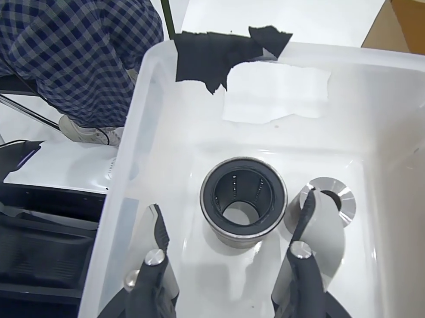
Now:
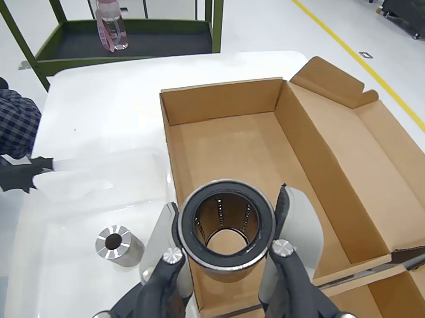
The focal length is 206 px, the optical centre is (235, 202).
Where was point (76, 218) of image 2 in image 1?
[233, 150]
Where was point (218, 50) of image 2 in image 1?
out of view
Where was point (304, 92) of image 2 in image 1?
out of view
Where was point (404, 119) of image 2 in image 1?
out of view
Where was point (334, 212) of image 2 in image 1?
out of view
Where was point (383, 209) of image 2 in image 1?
out of view
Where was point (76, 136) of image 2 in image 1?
hidden
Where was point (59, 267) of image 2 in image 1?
hidden
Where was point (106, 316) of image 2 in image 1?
on the gripper
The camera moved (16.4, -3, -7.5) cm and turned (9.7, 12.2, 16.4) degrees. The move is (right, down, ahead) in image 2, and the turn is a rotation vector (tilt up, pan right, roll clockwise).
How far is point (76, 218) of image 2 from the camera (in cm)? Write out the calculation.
Same point in image 1: (233, 150)
Lens distortion: small
Without the rotation = (233, 150) rotated by (-9.7, -12.2, -16.4) degrees = (180, 193)
Disparity in x = 180 − 76 = 104 px
Pixels from centre = 180 − 235 = -55 px
Depth = (focal length × move right − pixels from centre × move ahead) / disparity = (206 × 16.4 − (-55) × (-7.5)) / 104 = (3378.4 − 412.5) / 104 = 2965.9 / 104 = 28.5 cm
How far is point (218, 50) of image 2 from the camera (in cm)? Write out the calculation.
Same point in image 1: out of view, so can't triangulate
Depth ≈ 69.6 cm
